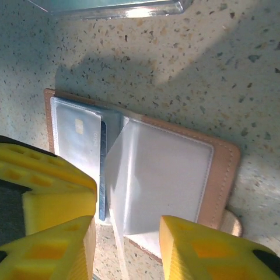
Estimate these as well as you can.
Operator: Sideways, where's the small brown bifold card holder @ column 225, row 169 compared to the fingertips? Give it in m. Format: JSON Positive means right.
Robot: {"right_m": 0.053}
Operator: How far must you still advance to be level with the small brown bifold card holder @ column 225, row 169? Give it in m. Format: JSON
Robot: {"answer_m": 0.035}
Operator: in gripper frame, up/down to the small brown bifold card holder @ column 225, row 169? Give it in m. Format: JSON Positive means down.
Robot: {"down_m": -0.005}
